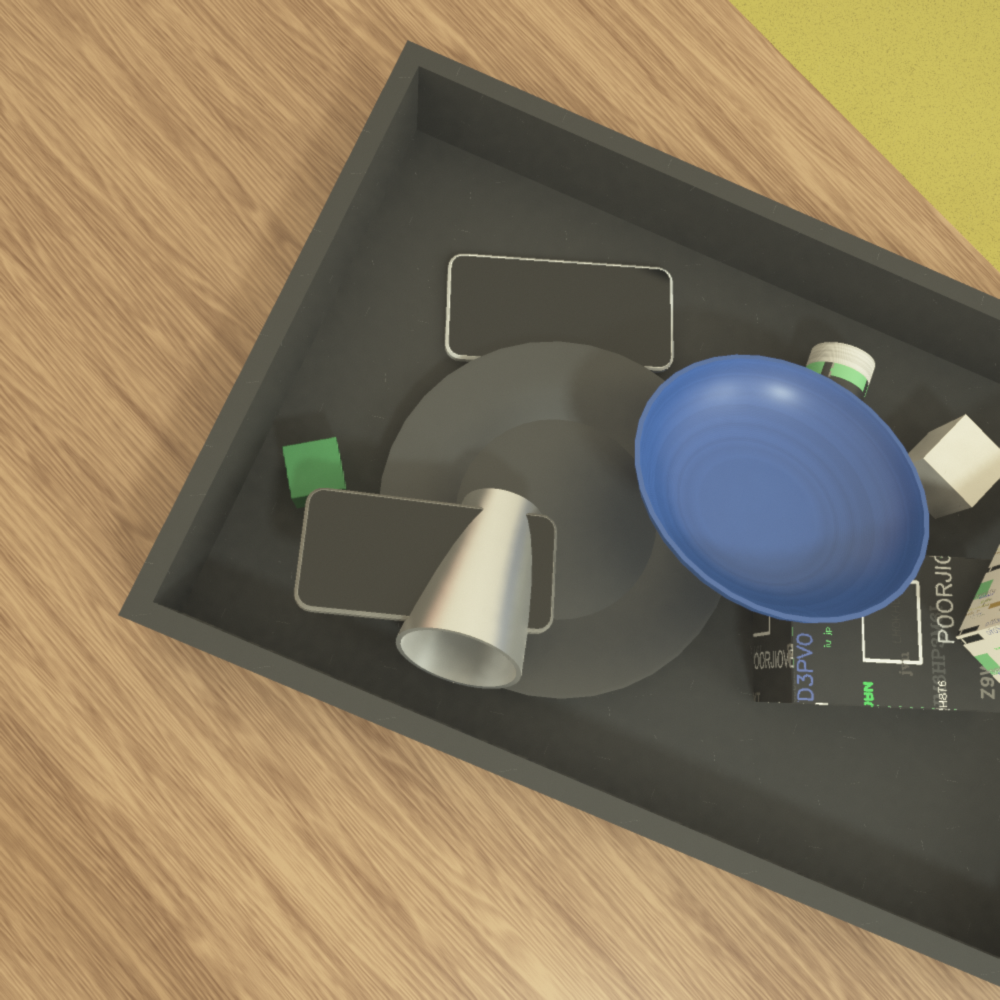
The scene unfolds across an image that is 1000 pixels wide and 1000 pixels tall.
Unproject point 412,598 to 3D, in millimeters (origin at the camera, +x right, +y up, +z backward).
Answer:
(-50, -57, -553)

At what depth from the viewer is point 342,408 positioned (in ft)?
2.101

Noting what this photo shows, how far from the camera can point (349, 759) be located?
1.972 ft

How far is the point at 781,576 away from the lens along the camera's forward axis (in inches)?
22.44

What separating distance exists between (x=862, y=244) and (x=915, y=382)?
121 mm

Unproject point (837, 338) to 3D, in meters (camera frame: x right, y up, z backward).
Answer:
(0.242, 0.116, -0.688)

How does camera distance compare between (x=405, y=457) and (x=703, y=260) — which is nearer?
(x=405, y=457)

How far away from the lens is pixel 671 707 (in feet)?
2.051

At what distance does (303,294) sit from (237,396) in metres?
0.074

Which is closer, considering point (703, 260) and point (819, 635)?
point (819, 635)

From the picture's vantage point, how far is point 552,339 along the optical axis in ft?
2.154

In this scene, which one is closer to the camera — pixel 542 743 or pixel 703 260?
pixel 542 743

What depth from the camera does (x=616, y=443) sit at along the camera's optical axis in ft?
2.138

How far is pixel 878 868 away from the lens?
61.9cm

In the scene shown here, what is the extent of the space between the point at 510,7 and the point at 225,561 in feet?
1.500

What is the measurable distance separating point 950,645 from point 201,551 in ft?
1.517

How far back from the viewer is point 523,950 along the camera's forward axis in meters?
0.590
